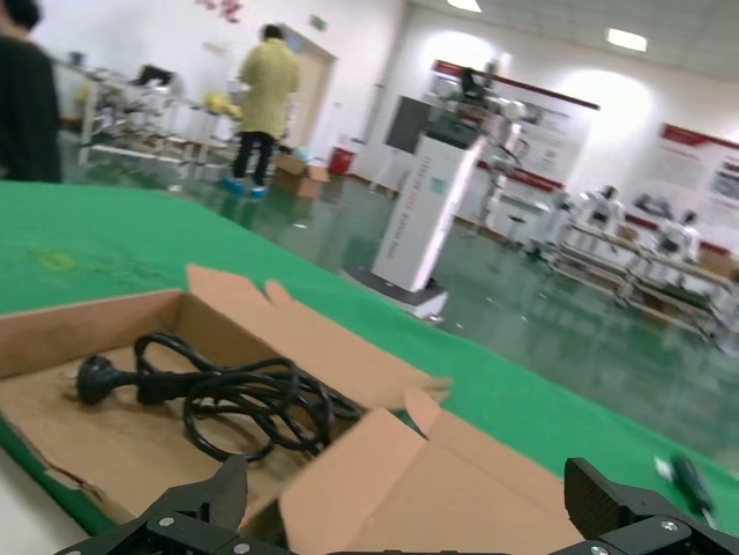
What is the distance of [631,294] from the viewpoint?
5766mm

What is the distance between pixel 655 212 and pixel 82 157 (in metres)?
6.621

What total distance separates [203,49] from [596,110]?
16.453 ft

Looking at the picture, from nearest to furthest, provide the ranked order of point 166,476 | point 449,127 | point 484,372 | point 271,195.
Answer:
point 166,476, point 484,372, point 449,127, point 271,195

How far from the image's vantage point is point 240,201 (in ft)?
14.313

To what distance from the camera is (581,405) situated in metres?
0.667

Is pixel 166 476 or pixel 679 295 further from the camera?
pixel 679 295

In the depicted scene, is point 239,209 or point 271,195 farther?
point 271,195

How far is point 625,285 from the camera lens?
5774 millimetres

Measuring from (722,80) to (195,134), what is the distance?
6272 mm

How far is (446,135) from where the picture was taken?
2.414 metres

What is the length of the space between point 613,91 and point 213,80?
5.114 metres

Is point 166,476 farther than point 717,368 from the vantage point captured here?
No

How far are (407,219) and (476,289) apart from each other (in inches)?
73.37

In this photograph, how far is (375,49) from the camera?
6.882 meters

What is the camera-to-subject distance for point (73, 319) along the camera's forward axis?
37.4 centimetres

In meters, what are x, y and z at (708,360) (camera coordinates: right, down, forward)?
(3.434, 0.816, 4.566)

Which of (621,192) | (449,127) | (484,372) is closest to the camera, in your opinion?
(484,372)

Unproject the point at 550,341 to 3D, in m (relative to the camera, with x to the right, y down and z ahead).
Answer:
(1.392, 0.480, 3.527)

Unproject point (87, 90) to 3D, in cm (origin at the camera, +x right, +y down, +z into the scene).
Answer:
(-254.7, -169.3, 399.9)

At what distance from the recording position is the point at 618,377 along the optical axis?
10.799 ft

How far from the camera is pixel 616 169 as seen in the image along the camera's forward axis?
6.044 m

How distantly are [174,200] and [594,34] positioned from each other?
6.720 meters
